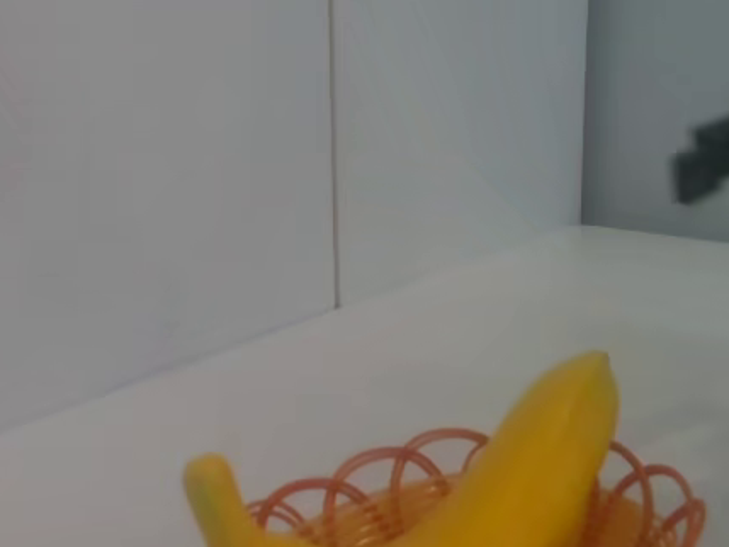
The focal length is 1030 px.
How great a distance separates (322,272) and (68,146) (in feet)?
0.770

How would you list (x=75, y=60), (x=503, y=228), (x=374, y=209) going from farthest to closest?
(x=503, y=228)
(x=374, y=209)
(x=75, y=60)

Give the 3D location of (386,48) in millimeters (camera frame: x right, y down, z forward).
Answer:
(16, -162, 741)

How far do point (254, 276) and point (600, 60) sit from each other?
499 mm

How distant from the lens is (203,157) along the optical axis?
2.012ft

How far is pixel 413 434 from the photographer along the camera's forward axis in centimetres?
53.0

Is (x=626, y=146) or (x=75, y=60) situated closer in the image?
(x=75, y=60)

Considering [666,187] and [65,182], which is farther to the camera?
[666,187]

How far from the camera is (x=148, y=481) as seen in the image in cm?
47.9

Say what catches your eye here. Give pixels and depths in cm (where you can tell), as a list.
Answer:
- basket (658, 541): 38.2 cm
- banana (486, 532)

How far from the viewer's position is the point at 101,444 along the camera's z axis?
1.702 feet

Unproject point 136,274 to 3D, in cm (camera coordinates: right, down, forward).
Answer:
(-13.0, 0.0, 58.8)

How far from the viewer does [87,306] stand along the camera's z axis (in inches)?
22.23

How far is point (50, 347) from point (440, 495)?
24.9 centimetres

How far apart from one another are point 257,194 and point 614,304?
277mm

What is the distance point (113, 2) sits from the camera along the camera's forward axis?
0.543m

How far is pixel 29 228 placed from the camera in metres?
0.526

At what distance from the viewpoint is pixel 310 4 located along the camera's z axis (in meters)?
0.667
